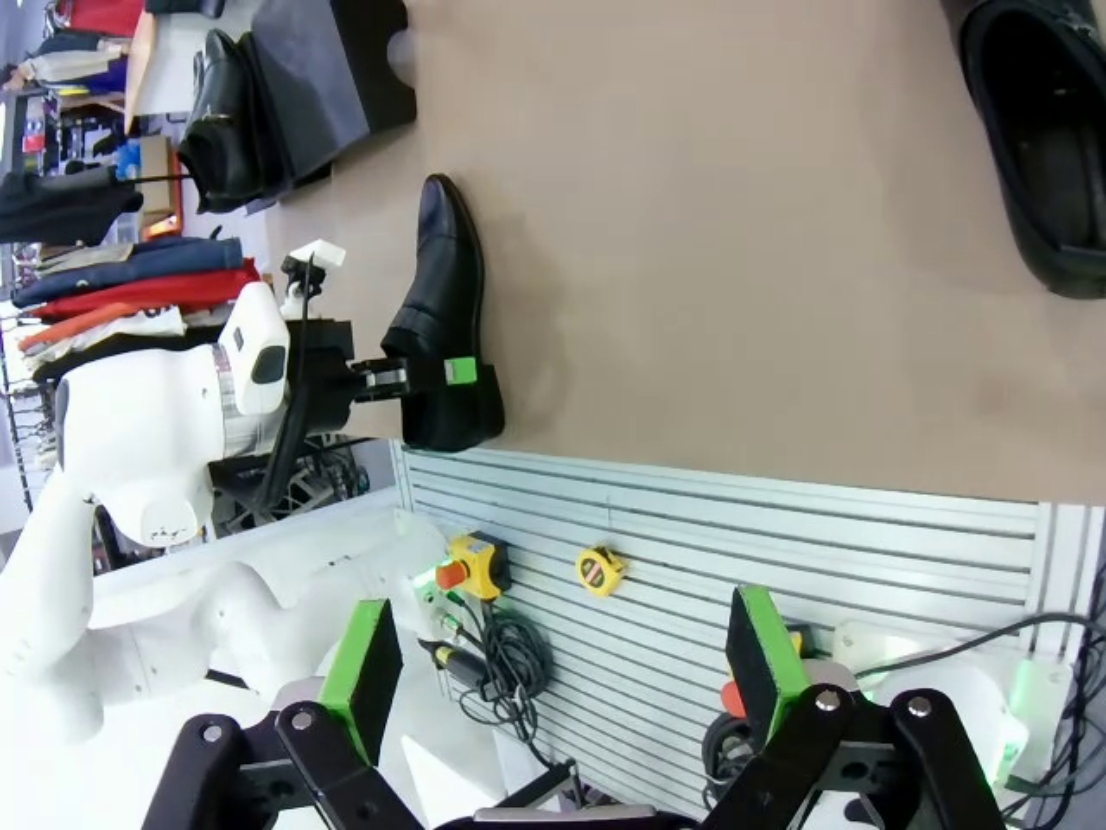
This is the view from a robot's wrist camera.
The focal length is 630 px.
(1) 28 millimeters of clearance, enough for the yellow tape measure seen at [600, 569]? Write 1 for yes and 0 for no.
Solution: 0
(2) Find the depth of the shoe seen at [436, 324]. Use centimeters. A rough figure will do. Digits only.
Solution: 56
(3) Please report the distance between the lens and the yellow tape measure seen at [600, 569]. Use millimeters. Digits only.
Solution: 758
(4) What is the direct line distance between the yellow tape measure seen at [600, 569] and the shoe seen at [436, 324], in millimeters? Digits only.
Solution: 371
